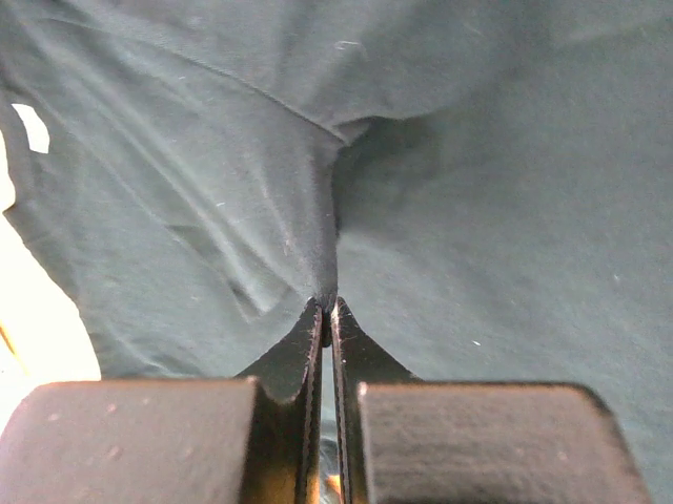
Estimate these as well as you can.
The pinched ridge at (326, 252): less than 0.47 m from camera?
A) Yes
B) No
A
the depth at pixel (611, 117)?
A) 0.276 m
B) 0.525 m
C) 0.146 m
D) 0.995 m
C
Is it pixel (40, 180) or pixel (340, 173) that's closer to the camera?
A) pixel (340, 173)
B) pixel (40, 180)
A
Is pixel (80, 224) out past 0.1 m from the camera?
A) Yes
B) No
A
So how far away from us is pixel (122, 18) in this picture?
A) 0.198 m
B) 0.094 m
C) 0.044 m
A
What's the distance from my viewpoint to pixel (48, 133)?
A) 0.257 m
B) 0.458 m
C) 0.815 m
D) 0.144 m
A
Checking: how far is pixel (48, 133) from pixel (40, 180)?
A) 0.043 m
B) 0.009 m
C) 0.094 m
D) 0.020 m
A
